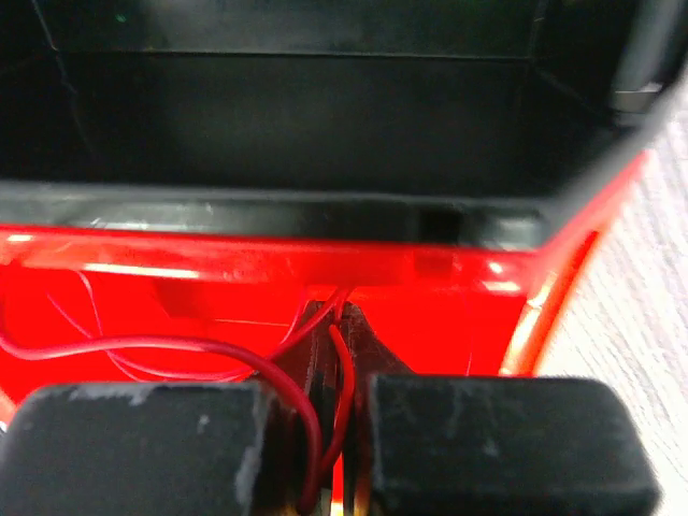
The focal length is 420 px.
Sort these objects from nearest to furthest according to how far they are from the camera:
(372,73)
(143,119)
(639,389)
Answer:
(143,119) → (372,73) → (639,389)

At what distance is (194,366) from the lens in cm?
18.3

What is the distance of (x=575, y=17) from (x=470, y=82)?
2.6 cm

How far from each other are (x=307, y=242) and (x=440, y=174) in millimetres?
24

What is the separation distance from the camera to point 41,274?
0.135 m

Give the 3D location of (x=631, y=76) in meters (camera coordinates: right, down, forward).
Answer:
(0.056, -0.036, 0.081)

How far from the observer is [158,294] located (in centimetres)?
19.5

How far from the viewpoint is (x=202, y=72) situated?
0.114 meters

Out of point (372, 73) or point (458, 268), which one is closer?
point (458, 268)

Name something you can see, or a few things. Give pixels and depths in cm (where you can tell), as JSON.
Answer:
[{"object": "black bin", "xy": [323, 118], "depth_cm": 8.9}, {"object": "red cable", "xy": [140, 342]}]

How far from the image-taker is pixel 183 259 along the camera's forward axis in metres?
0.077

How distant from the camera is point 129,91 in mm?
103

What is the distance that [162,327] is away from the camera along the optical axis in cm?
20.0

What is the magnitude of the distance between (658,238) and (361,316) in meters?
0.117

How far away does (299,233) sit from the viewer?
0.070 metres

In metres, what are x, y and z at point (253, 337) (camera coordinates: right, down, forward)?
(-0.043, 0.036, 0.197)

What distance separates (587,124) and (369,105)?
45mm

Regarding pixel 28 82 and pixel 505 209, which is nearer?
pixel 505 209
